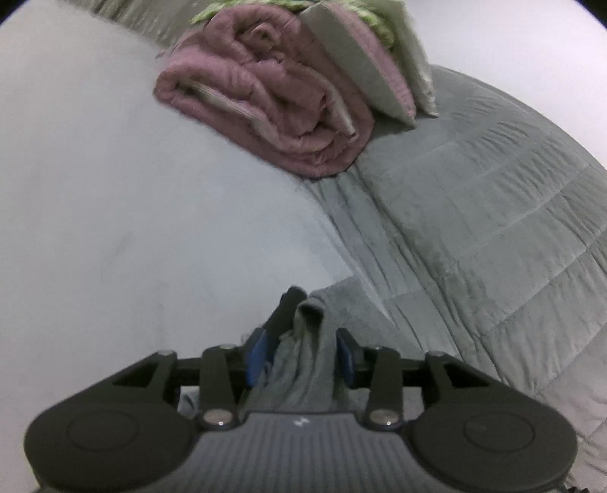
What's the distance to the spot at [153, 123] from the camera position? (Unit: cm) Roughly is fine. 34
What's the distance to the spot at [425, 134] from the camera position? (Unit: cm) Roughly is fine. 63
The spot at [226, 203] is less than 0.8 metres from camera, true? yes
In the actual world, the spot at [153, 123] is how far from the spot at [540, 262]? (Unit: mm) 684
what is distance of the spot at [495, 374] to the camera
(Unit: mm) 352
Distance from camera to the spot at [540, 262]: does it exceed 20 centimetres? yes
